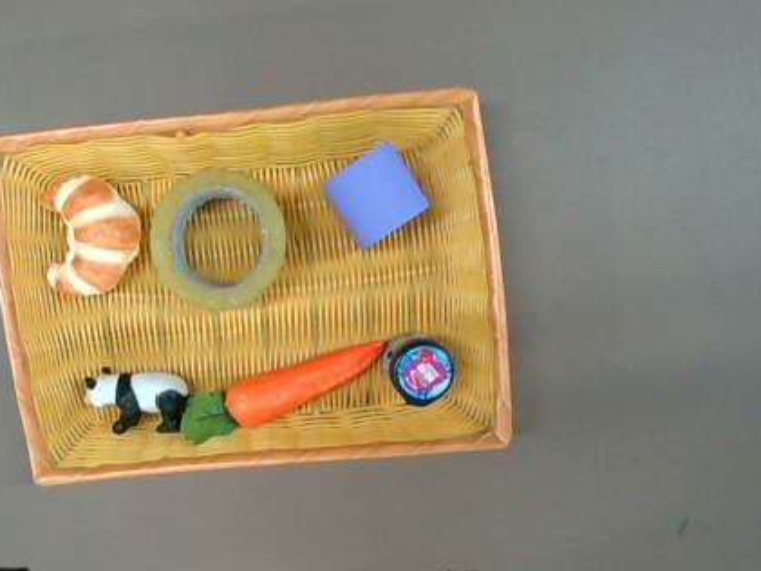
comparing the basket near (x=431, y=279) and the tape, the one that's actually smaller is the tape.
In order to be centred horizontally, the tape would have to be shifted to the right.
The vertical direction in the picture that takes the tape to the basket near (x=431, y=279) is down.
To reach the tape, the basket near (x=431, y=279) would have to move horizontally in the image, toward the left.
